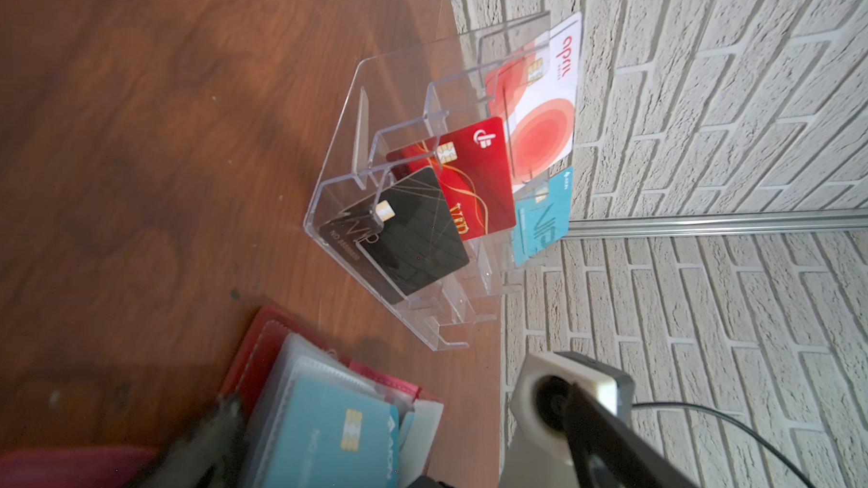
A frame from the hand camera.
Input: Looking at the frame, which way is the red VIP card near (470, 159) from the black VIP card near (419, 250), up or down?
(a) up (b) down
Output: a
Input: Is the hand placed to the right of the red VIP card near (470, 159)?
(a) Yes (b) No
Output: b
